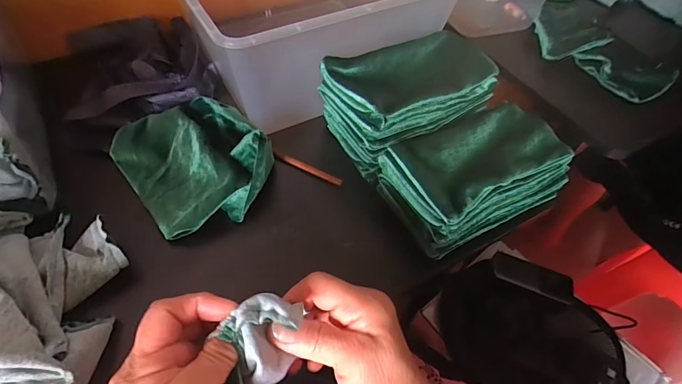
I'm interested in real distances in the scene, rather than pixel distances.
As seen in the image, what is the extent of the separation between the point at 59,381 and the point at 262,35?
29.8 centimetres

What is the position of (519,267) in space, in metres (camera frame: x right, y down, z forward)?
(0.299, 0.126, 0.645)

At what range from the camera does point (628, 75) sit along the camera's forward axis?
0.522m

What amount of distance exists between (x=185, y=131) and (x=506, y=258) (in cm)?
53.9

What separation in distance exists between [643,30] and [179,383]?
76.3cm

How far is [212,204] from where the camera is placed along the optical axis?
14.26 inches

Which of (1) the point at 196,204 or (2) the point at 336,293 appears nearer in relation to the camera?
(2) the point at 336,293

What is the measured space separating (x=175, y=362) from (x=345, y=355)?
99 millimetres

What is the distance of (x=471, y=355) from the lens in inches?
22.92

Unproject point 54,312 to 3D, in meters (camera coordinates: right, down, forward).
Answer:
(-0.222, 0.094, 0.298)

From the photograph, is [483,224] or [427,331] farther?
[427,331]

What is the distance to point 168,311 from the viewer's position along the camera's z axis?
0.763 feet

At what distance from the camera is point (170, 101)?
0.437 metres

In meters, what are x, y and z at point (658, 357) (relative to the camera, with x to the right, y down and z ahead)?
(1.015, 0.529, 1.227)

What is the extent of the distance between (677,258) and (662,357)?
492 mm

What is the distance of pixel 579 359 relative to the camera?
0.556 meters

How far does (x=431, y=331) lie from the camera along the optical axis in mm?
622

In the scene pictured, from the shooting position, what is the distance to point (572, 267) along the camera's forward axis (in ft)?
4.586

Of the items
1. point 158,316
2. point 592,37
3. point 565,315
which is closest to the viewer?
point 158,316

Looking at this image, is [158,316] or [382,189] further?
[382,189]

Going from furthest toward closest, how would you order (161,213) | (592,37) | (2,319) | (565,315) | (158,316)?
1. (565,315)
2. (592,37)
3. (161,213)
4. (2,319)
5. (158,316)

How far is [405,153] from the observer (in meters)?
0.367

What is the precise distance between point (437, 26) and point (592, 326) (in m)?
0.518
